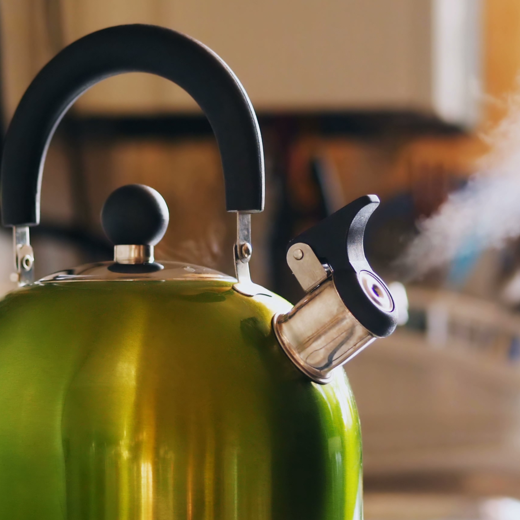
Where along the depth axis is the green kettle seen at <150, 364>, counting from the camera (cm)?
68.0 cm

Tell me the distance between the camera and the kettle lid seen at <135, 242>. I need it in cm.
75.1 cm

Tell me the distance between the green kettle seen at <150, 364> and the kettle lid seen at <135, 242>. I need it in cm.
9.0 cm

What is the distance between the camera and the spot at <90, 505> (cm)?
66.5 cm

